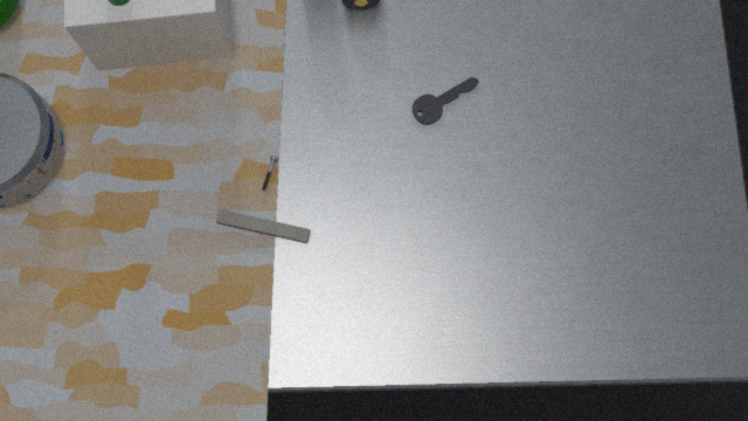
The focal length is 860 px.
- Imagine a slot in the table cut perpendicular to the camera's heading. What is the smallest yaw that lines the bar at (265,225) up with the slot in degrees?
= 13
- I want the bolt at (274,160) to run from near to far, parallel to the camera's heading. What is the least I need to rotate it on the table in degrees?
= 18
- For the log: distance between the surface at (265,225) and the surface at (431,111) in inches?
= 5.3
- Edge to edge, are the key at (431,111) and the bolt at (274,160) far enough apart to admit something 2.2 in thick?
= yes
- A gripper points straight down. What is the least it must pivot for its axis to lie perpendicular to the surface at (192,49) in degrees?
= 90
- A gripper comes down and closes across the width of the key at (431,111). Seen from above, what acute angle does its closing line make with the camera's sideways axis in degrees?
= 61
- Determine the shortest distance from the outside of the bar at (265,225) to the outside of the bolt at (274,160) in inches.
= 0.8
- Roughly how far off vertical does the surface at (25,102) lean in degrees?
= 89
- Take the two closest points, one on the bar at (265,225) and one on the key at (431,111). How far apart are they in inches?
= 4.1
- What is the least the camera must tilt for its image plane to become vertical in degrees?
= 75
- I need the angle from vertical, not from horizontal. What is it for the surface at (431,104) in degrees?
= 90
